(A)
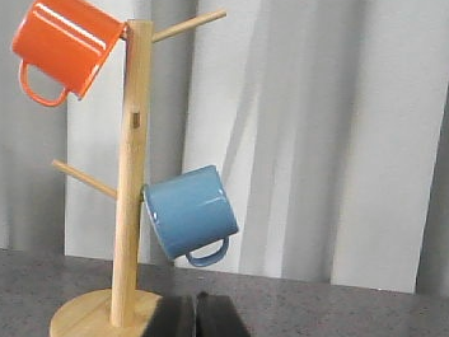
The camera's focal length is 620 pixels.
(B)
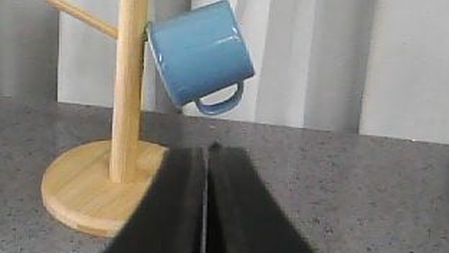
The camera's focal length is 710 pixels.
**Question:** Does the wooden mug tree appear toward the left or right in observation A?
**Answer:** left

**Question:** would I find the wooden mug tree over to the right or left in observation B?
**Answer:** left

